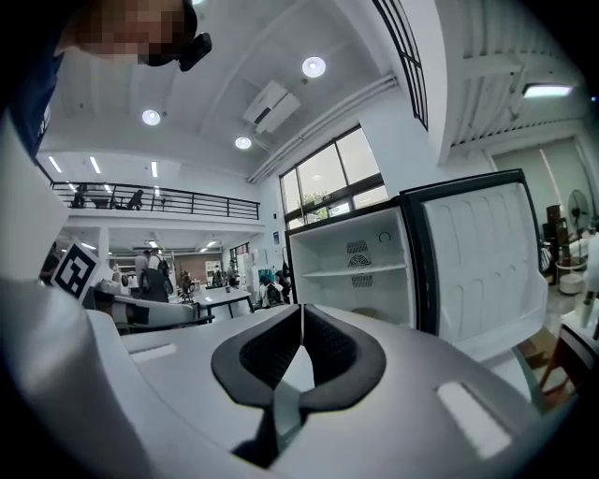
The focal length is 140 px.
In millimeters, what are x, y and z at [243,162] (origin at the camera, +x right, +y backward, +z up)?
(-2290, -4947, 2999)

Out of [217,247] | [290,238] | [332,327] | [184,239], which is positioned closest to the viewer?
[332,327]

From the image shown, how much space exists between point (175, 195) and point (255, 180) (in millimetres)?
2913

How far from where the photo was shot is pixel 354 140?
3.269 m

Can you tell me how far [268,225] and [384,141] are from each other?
433.4 cm

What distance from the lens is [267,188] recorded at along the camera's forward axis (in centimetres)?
520.5

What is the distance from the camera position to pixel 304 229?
485 mm

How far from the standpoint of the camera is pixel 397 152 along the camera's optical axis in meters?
2.311

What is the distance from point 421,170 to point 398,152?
62.4cm

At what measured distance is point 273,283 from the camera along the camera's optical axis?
263.5cm

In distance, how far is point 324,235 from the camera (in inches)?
21.19

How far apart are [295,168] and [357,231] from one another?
4.893 m

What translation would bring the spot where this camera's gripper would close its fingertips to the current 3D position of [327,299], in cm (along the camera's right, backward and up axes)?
(12.6, -53.7, -24.0)

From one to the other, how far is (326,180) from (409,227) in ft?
13.318

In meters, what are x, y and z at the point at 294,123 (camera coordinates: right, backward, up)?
(-0.241, -3.621, 3.529)

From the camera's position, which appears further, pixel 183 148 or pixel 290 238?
pixel 183 148

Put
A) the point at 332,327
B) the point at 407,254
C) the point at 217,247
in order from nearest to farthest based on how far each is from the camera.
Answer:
the point at 332,327 < the point at 407,254 < the point at 217,247

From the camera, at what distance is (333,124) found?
325.5 centimetres

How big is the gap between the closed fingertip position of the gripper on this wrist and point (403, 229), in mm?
337

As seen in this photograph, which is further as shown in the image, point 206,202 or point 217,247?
point 217,247

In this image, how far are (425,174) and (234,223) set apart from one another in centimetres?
545.1

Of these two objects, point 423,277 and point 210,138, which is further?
point 210,138

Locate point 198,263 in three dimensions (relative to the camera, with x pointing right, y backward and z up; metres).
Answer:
(-4.007, -4.760, -0.959)

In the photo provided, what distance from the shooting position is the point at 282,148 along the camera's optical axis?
3.975 metres

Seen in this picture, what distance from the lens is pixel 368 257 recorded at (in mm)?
546

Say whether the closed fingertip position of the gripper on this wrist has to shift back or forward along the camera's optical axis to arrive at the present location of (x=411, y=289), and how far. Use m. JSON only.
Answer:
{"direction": "forward", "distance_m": 0.183}

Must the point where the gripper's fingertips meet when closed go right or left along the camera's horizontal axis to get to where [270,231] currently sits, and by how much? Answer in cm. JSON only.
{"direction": "left", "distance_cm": 111.5}
